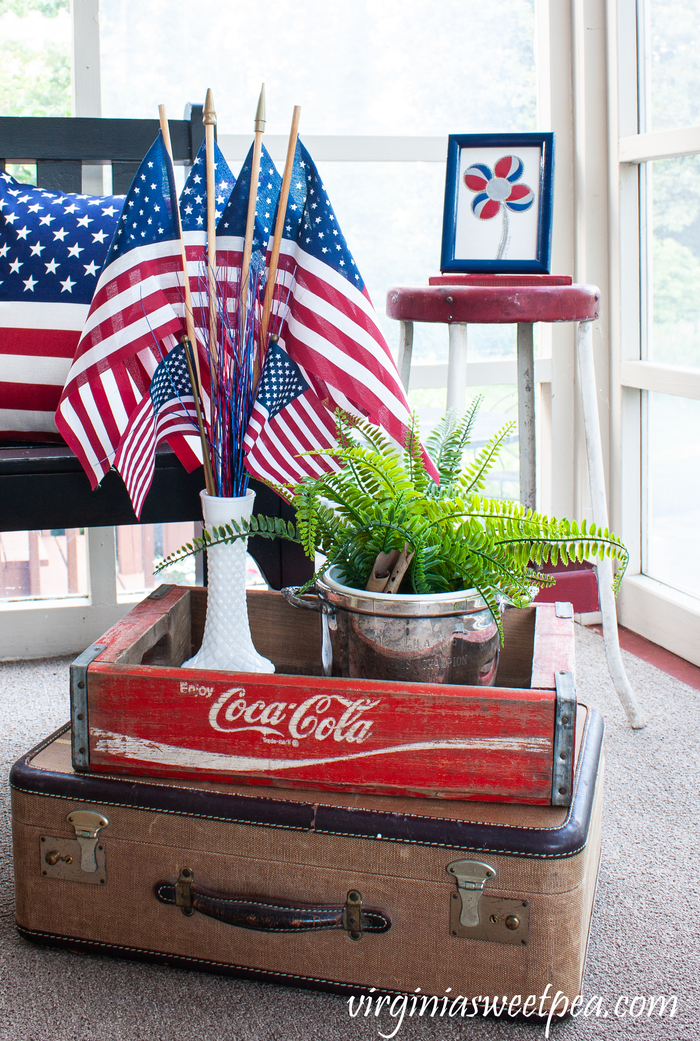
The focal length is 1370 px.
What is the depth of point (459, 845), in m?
1.222
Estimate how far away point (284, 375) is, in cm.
151.2
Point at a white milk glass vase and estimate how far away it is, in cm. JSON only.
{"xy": [228, 596], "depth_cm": 143.2}
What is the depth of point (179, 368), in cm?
150.1
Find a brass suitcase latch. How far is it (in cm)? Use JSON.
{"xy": [484, 907], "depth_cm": 122.5}
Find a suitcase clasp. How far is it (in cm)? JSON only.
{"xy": [470, 887], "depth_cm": 122.0}
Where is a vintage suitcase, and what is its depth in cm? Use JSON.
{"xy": [311, 880], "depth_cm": 126.2}
